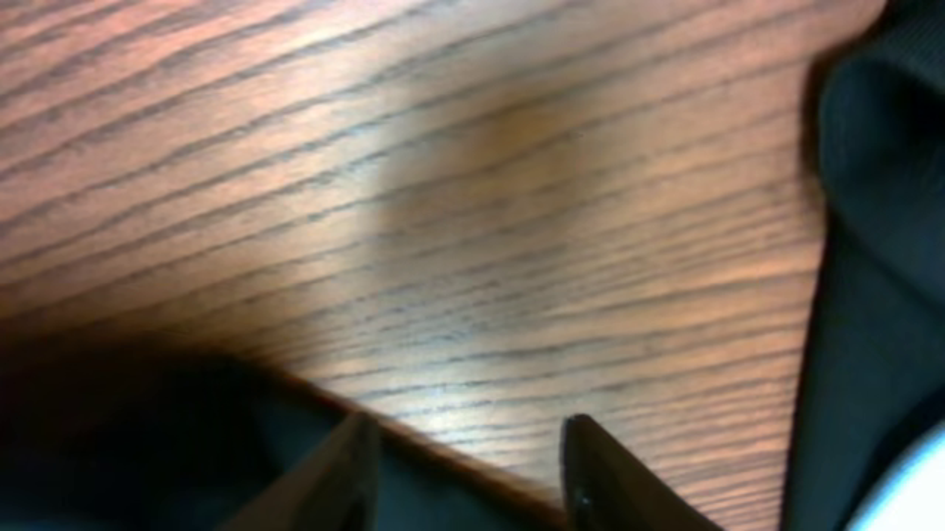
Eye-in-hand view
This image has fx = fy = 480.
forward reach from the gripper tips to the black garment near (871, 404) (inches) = 1.6
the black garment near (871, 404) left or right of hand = right
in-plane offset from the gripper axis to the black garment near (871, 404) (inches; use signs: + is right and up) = (4.8, -1.1)
